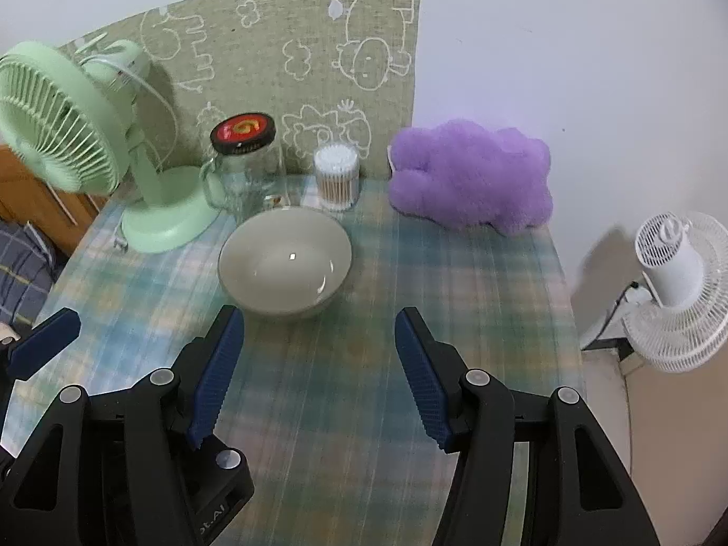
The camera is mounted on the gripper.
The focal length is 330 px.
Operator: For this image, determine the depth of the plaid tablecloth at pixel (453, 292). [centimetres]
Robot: 33.6 centimetres
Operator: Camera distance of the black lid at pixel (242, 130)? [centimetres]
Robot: 32.6 centimetres
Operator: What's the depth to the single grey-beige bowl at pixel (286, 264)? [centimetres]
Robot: 34.6 centimetres
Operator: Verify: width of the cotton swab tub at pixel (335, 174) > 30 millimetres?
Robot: yep
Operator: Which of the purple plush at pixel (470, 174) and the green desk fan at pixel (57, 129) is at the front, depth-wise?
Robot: the green desk fan
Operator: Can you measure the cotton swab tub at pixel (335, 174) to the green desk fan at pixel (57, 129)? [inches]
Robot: 12.2 inches
